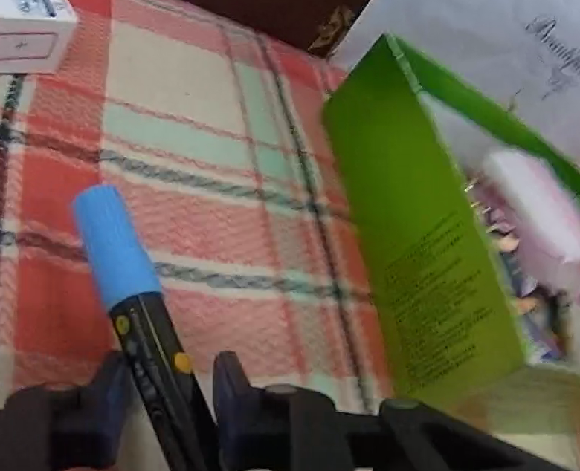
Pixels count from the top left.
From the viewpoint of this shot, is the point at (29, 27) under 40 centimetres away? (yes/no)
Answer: Yes
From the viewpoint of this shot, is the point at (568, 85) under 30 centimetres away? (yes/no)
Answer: No
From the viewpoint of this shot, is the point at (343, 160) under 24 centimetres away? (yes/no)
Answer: No
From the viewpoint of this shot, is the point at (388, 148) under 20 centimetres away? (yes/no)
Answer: No
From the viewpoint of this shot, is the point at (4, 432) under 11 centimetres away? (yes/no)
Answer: Yes
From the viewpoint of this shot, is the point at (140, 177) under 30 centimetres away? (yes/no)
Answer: Yes
